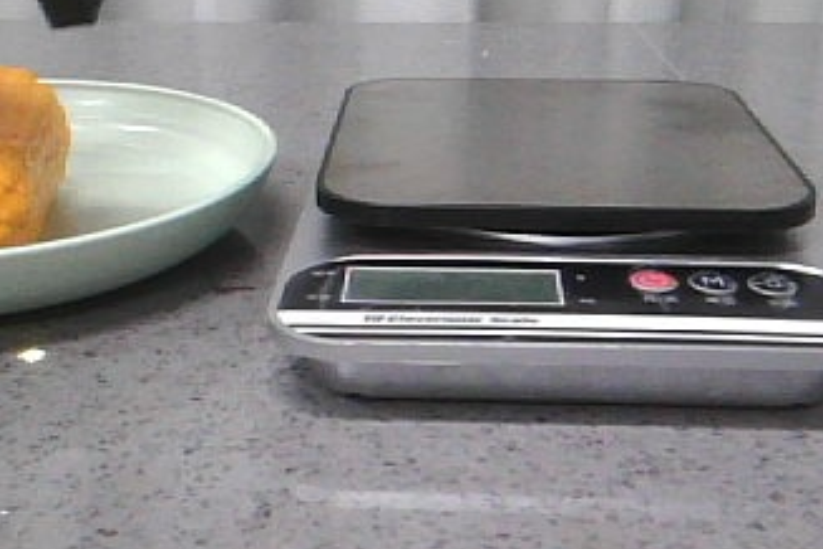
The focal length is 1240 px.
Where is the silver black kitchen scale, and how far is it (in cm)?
(529, 227), 32.3 cm
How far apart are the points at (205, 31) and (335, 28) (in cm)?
10.6
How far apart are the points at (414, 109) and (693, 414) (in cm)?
52.2
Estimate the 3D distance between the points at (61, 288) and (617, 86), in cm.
52.5
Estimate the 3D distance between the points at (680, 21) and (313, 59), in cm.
24.6
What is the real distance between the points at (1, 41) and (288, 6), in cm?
18.3
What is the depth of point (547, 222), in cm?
32.2
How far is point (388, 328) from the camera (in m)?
0.292
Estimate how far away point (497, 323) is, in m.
0.288
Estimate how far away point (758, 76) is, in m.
0.843
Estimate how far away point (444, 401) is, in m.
0.293
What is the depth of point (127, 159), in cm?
46.7
